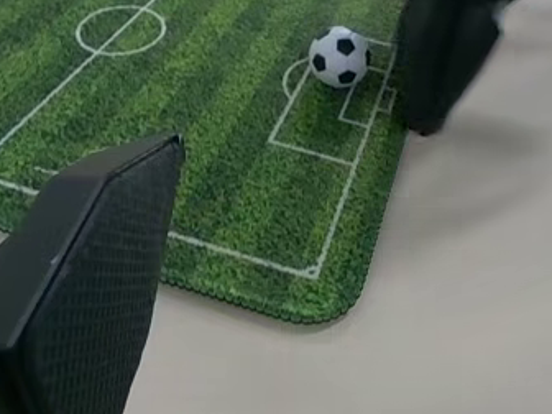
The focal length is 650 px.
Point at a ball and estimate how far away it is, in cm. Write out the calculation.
Pixel: (339, 56)
Endpoints: (338, 27), (338, 87)
Size in pixels = 87 - 27 = 60 px
Real size ~ 2.3 cm
Distance = focal length * real size / size in pixels = 650 * 2.3 / 60 = 24.9 cm
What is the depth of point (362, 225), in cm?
19.5
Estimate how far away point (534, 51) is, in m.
0.295
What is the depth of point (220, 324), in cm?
16.6
